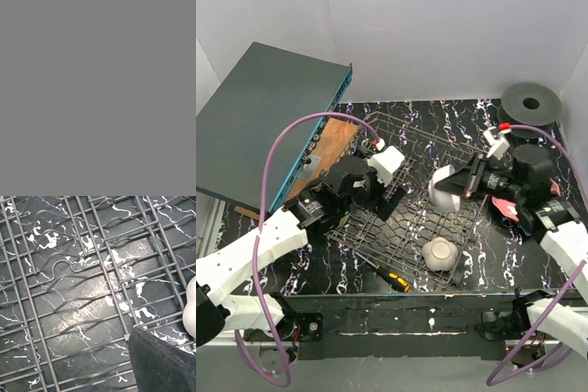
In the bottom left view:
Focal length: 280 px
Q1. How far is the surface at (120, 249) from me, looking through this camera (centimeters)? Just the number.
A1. 37.4

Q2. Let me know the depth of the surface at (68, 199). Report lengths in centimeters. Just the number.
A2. 38.8

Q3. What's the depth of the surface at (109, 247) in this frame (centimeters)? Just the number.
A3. 36.7

